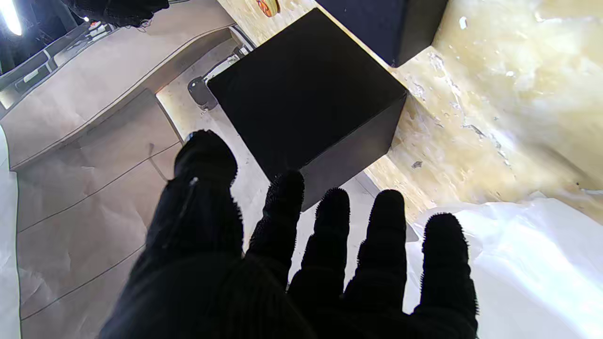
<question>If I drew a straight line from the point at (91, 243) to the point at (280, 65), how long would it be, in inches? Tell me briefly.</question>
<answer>I get 25.3 inches.</answer>
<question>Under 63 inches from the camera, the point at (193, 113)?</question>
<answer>Yes</answer>
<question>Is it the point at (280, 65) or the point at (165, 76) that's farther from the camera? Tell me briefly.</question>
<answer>The point at (165, 76) is farther.</answer>
